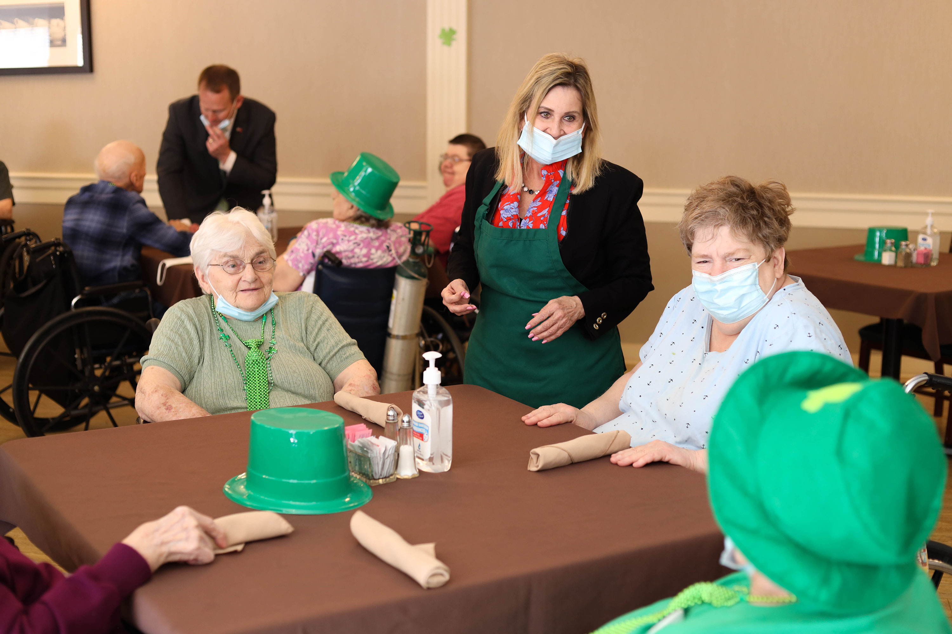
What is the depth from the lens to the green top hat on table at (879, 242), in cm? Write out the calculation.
Opposite edges: (855, 258), (907, 228)
Physical size across the line of sight ≈ 27.2 cm
Apparent size = √((907 - 855)² + (258 - 228)²) = 60 px
Focal length ≈ 860 px
Distance from the camera = focal length · physical size / apparent size = 860 · 27.2 / 60 = 389.9 cm
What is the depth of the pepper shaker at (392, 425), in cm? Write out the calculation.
Opposite edges: (391, 405), (391, 439)
Physical size across the line of sight ≈ 6.2 cm
Apparent size = 439 - 405 = 34 px
Distance from the camera = focal length · physical size / apparent size = 860 · 6.2 / 34 = 156.8 cm
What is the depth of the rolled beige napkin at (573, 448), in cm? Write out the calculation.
Opposite edges: (529, 460), (630, 437)
Physical size across the line of sight ≈ 19.1 cm
Apparent size = √((630 - 529)² + (460 - 437)²) = 104 px
Distance from the camera = focal length · physical size / apparent size = 860 · 19.1 / 104 = 157.9 cm
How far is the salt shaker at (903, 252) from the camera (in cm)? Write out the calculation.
Opposite edges: (906, 240), (903, 267)
Physical size across the line of sight ≈ 11.8 cm
Apparent size = √((906 - 903)² + (267 - 240)²) = 27 px
Distance from the camera = focal length · physical size / apparent size = 860 · 11.8 / 27 = 375.9 cm
